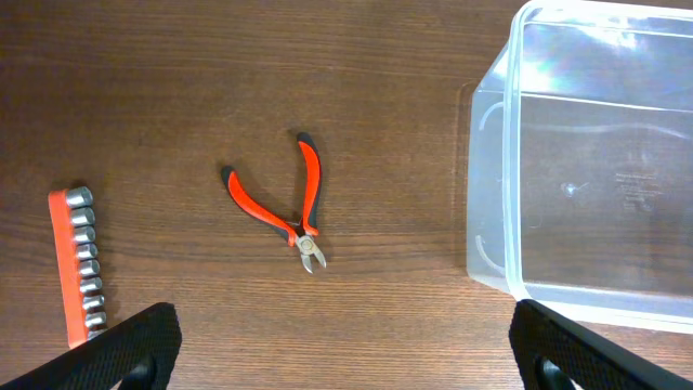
What depth would a depth sensor at the camera report for the spot at (583, 222) (inches)?
=> Roughly 11.3 in
What's the depth to the spot at (240, 185) (inches)?
=> Roughly 11.1 in
Estimate the real-world distance between the spot at (583, 222) and the spot at (81, 308). Measure in inches.
=> Roughly 15.6 in
How far from the camera would you say the spot at (393, 182) is (inches)?
=> Roughly 11.4 in
What distance is the spot at (671, 92) from the camera at (inches)?
=> Roughly 11.6 in
Next: the spot at (105, 53) or the spot at (85, 261), which is closer to the camera?
=> The spot at (85, 261)
